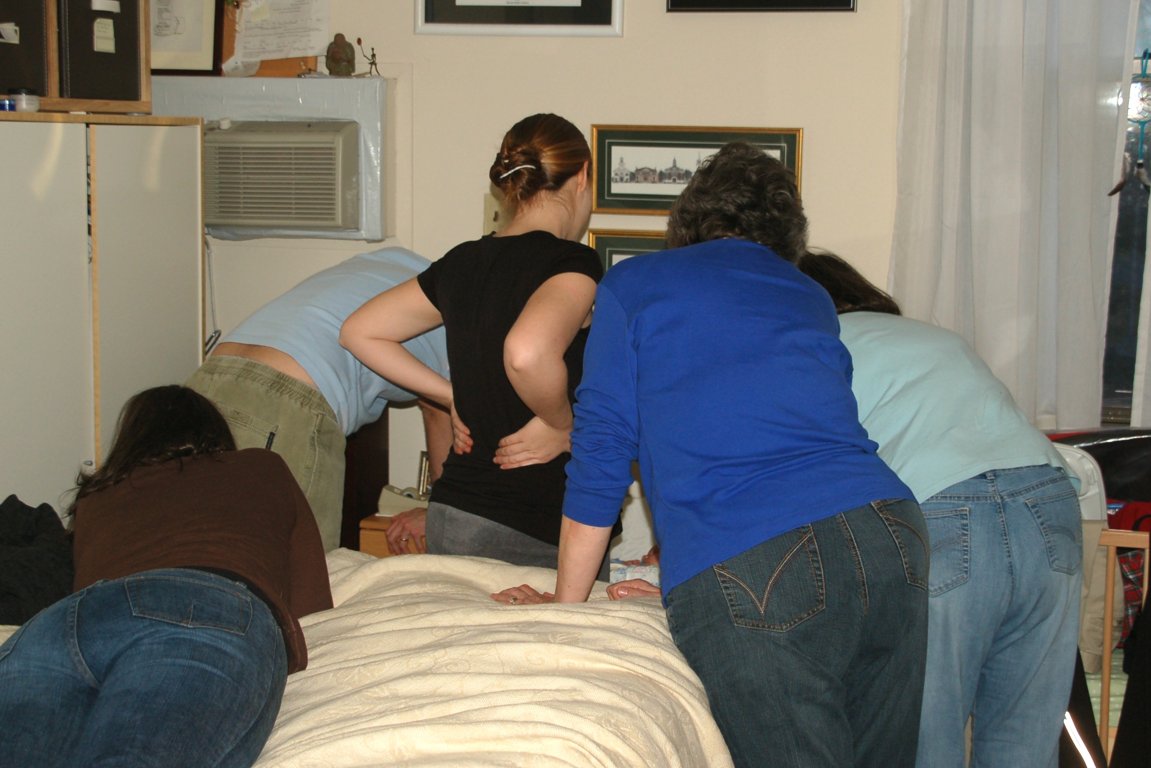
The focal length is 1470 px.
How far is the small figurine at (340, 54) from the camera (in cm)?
365.0
